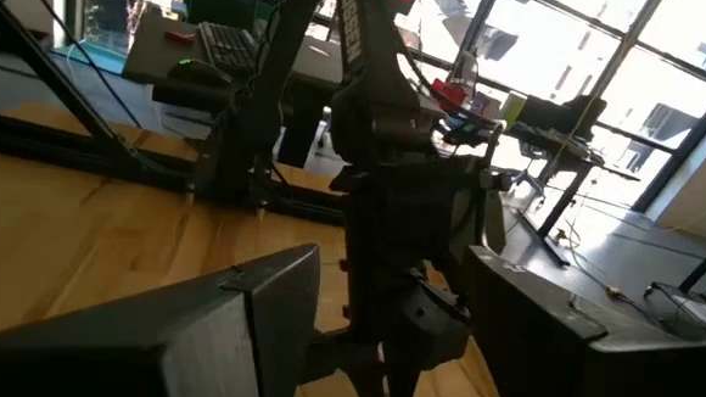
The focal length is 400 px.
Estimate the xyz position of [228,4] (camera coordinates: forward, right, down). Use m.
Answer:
(2.441, -0.780, -1.215)

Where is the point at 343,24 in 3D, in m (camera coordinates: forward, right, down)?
(0.342, -0.008, -0.152)

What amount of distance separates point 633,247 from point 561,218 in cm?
78.1

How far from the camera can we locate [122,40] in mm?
3200

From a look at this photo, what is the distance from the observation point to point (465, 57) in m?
2.935

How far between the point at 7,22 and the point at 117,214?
25.3 centimetres

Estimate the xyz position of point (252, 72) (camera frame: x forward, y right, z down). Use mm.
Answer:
(531, -136, -171)

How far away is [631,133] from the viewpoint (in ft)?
12.990

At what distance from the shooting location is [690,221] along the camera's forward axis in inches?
164.42

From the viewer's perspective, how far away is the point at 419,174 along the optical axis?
0.269 metres

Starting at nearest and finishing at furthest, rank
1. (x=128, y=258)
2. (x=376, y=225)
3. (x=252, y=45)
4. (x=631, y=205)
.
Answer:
(x=376, y=225)
(x=128, y=258)
(x=252, y=45)
(x=631, y=205)

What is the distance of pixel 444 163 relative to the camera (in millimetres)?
261

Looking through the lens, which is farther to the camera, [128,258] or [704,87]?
[704,87]

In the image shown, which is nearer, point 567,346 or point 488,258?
point 567,346

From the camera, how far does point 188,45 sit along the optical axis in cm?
103.3

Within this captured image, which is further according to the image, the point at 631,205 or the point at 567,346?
the point at 631,205

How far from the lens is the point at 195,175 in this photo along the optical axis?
1.979 feet

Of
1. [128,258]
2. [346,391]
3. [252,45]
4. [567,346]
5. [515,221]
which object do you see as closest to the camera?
[567,346]

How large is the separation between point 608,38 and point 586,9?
0.367 meters

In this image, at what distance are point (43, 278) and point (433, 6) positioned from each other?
3405mm

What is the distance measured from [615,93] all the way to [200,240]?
14.334ft

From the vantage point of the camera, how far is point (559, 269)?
2.650 m

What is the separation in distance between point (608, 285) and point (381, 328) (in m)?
2.974
